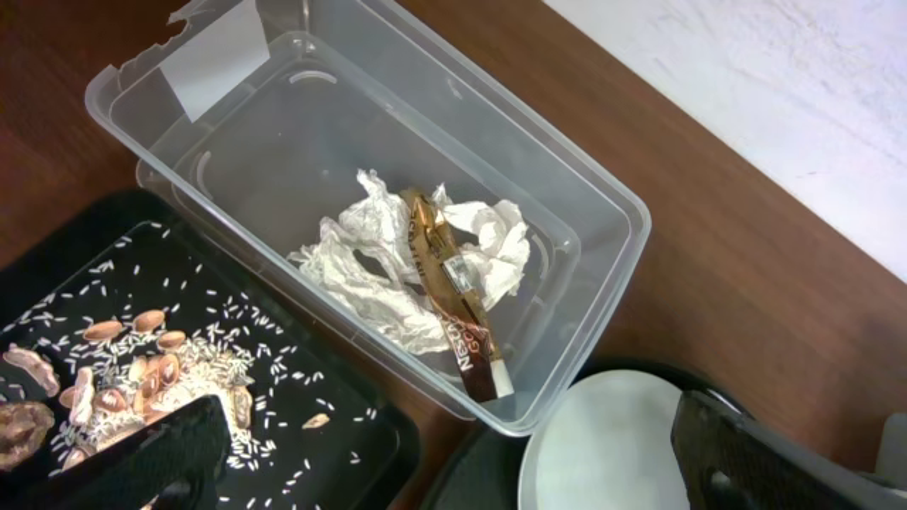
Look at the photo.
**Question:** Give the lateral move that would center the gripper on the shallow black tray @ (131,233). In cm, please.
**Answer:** Something like 23.2 cm to the left.

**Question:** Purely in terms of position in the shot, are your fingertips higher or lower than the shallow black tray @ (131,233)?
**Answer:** In the shot, the fingertips appear lower than the shallow black tray @ (131,233).

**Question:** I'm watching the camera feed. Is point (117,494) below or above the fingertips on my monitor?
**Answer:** In the shot, point (117,494) is below the fingertips.

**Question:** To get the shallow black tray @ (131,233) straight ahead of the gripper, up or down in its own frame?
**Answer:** The gripper should go down.

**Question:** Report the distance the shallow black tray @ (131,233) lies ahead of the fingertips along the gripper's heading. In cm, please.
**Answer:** Close to 23.0 cm.

